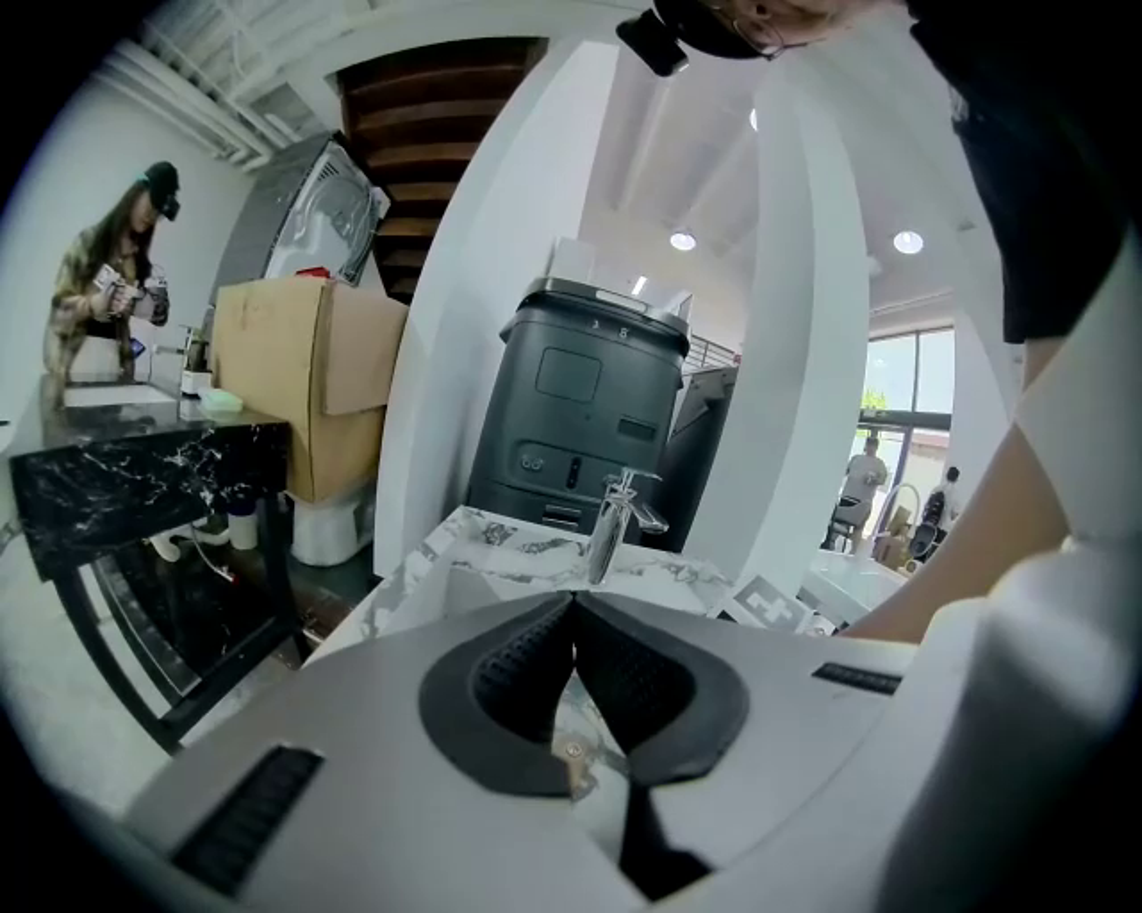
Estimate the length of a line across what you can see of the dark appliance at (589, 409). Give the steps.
Real span ≈ 51.9 cm
Opposite edges: (493, 388), (670, 428)
Span in the image = √((670 − 493)² + (428 − 388)²) = 181 px
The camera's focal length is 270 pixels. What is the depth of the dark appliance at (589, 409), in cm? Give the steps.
Distance from the camera = focal length × real span ÷ span in the image = 270 × 51.9 ÷ 181 = 77.4 cm
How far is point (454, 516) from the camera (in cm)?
37.3
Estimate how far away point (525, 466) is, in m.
0.715
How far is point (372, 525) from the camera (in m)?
0.971
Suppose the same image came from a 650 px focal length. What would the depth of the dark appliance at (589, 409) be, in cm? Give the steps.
Distance from the camera = focal length × real span ÷ span in the image = 650 × 51.9 ÷ 181 = 186.4 cm
